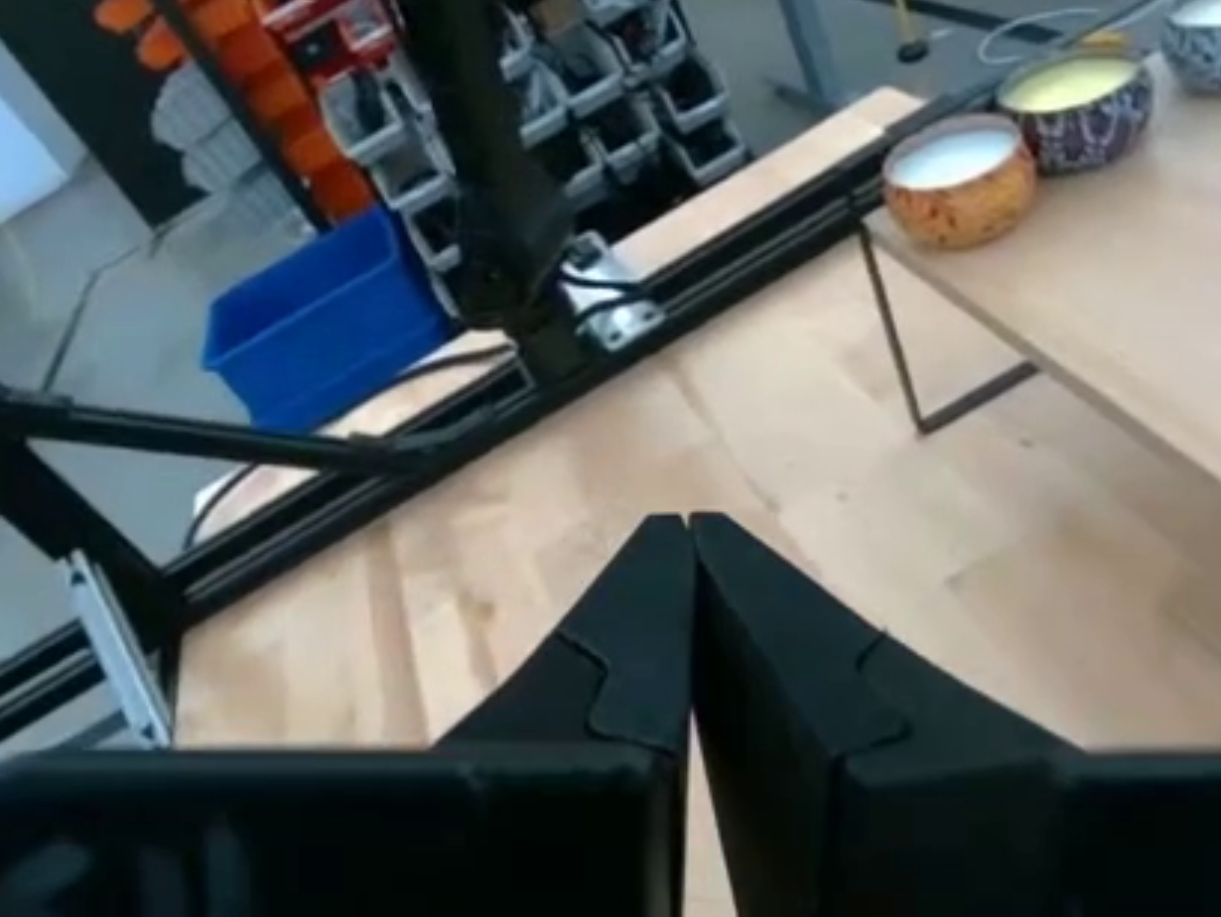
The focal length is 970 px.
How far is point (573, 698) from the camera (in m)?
0.064
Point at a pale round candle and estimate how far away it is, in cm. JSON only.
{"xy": [963, 156], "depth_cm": 41.8}
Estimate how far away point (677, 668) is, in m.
0.069
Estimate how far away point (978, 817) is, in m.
0.041
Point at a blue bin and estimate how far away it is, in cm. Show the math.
Location: (329, 320)
Edges: (228, 386), (418, 273)
Apparent size = sqrt((418 - 228)^2 + (386 - 273)^2) = 221 px
Physical size: about 50.6 cm
Distance = focal length * physical size / apparent size = 970 * 50.6 / 221 = 222.1 cm
